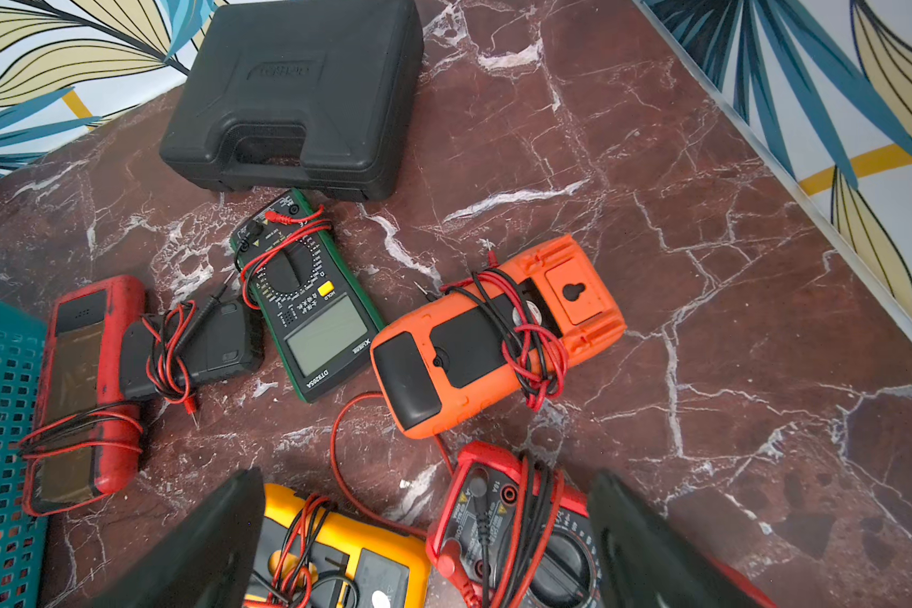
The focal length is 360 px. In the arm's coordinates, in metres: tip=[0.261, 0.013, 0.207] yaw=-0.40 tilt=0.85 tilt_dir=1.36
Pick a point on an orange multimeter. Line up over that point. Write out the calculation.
Orange multimeter: at (444, 372)
Going straight down, the gripper lands at: (471, 455)
Error right in the image: about -0.016 m
Error up in the image: about 0.048 m
Image right, in the arm's axes = (cos(yaw), sin(yaw)) = (cos(-0.40), sin(-0.40)) = (0.921, -0.389)
Image up, in the arm's axes = (-sin(yaw), cos(yaw)) = (0.389, 0.921)
Move = error right * image right + error up * image up = -0.016 * (0.921, -0.389) + 0.048 * (0.389, 0.921) = (0.004, 0.050) m
Goal = tip + move = (0.261, 0.013) + (0.004, 0.050) = (0.265, 0.063) m
Length of the move = sqrt(0.004^2 + 0.050^2) = 0.050 m
Lined up already (within 0.02 m)? 0.050 >= 0.02, so no
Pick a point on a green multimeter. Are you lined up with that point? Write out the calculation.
Green multimeter: at (322, 318)
Going straight down, the gripper lands at: (471, 455)
Error right in the image: about -0.121 m
Error up in the image: about 0.094 m
Image right, in the arm's axes = (cos(yaw), sin(yaw)) = (cos(-0.40), sin(-0.40)) = (0.921, -0.389)
Image up, in the arm's axes = (-sin(yaw), cos(yaw)) = (0.389, 0.921)
Move = error right * image right + error up * image up = -0.121 * (0.921, -0.389) + 0.094 * (0.389, 0.921) = (-0.075, 0.134) m
Goal = tip + move = (0.261, 0.013) + (-0.075, 0.134) = (0.186, 0.147) m
Length of the move = sqrt((-0.075)^2 + 0.134^2) = 0.154 m
Lined up (within 0.02 m)? 0.154 >= 0.02, so no
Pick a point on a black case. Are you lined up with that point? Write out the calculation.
Black case: at (297, 96)
Going straight down, the gripper lands at: (471, 455)
Error right in the image: about -0.142 m
Error up in the image: about 0.277 m
Image right, in the arm's axes = (cos(yaw), sin(yaw)) = (cos(-0.40), sin(-0.40)) = (0.921, -0.389)
Image up, in the arm's axes = (-sin(yaw), cos(yaw)) = (0.389, 0.921)
Move = error right * image right + error up * image up = -0.142 * (0.921, -0.389) + 0.277 * (0.389, 0.921) = (-0.023, 0.310) m
Goal = tip + move = (0.261, 0.013) + (-0.023, 0.310) = (0.238, 0.323) m
Length of the move = sqrt((-0.023)^2 + 0.310^2) = 0.311 m
Lined up (within 0.02 m)? 0.311 >= 0.02, so no
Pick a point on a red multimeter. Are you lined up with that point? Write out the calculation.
Red multimeter: at (75, 477)
Going straight down, the gripper lands at: (471, 455)
Error right in the image: about -0.323 m
Error up in the image: about -0.022 m
Image right, in the arm's axes = (cos(yaw), sin(yaw)) = (cos(-0.40), sin(-0.40)) = (0.921, -0.389)
Image up, in the arm's axes = (-sin(yaw), cos(yaw)) = (0.389, 0.921)
Move = error right * image right + error up * image up = -0.323 * (0.921, -0.389) + (-0.022) * (0.389, 0.921) = (-0.306, 0.105) m
Goal = tip + move = (0.261, 0.013) + (-0.306, 0.105) = (-0.045, 0.118) m
Length of the move = sqrt((-0.306)^2 + 0.105^2) = 0.324 m
Lined up (within 0.02 m)? 0.324 >= 0.02, so no
